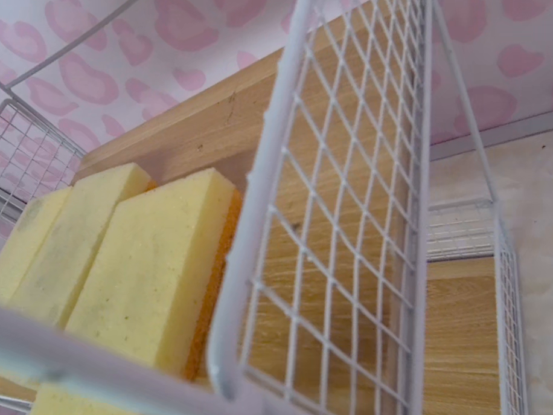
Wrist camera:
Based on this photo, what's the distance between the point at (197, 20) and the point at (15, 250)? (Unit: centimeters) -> The distance is about 26.0 centimeters.
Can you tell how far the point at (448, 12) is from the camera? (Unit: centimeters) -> 36.3 centimeters.
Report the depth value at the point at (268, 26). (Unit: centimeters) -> Around 39.9 centimeters.
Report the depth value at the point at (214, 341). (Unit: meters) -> Approximately 0.063 meters.
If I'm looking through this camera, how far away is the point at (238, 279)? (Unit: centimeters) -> I'd say 6.8 centimeters.
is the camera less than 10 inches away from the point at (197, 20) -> no
